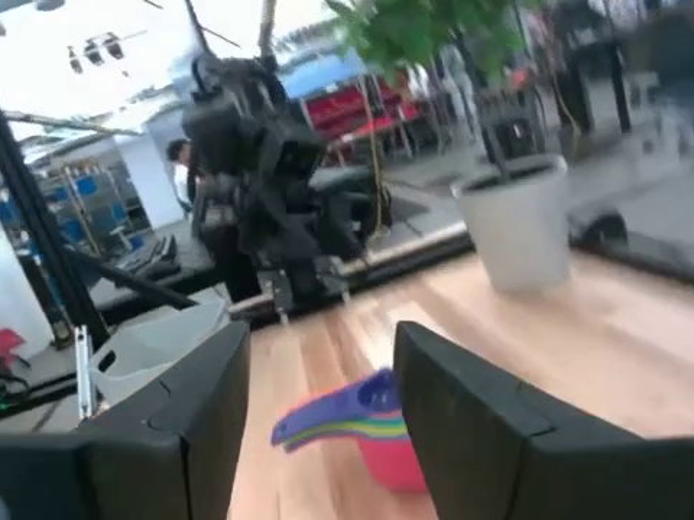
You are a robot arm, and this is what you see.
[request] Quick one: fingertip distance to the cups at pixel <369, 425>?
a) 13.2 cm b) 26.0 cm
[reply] b
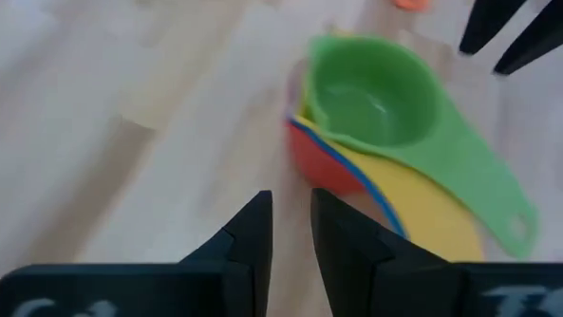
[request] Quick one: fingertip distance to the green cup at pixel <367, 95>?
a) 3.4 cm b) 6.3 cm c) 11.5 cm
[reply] c
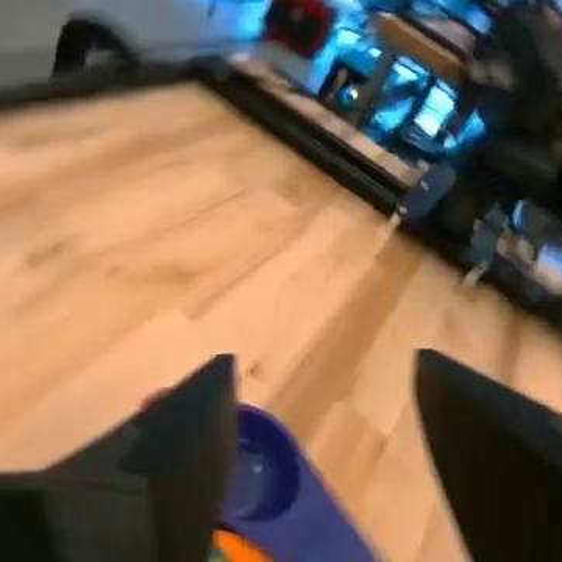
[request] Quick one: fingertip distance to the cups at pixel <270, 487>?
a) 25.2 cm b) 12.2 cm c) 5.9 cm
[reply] b
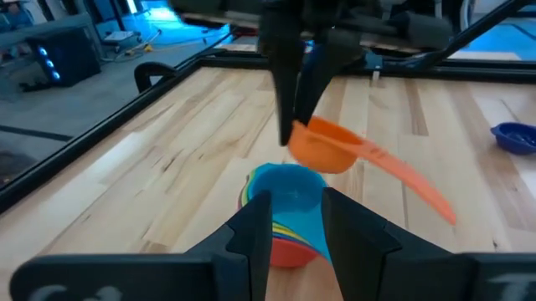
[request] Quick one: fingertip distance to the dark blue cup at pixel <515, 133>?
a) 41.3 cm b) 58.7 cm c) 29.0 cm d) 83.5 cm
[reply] a
